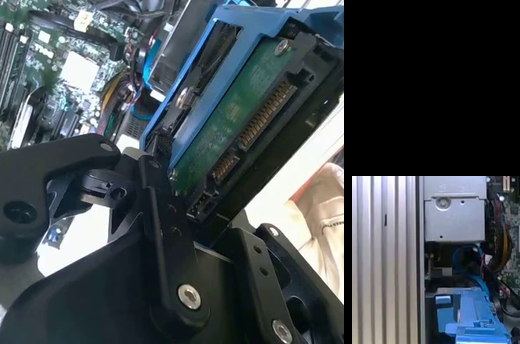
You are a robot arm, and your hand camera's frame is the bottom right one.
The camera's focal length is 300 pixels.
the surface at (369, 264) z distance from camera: 0.485 m
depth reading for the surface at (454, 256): 0.385 m
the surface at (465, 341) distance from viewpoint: 0.115 m
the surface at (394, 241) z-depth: 0.484 m
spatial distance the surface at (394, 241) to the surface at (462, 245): 0.144 m
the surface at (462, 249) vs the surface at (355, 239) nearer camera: The surface at (462, 249)
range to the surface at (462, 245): 0.381 m
